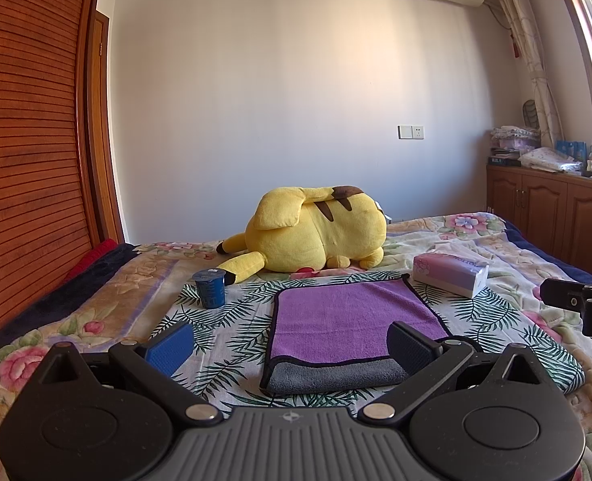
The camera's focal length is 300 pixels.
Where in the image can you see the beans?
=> Beans not found
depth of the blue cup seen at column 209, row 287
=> ~0.53 m
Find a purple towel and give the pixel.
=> column 346, row 318
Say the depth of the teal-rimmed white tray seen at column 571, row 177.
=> Not found
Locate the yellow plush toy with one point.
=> column 313, row 233
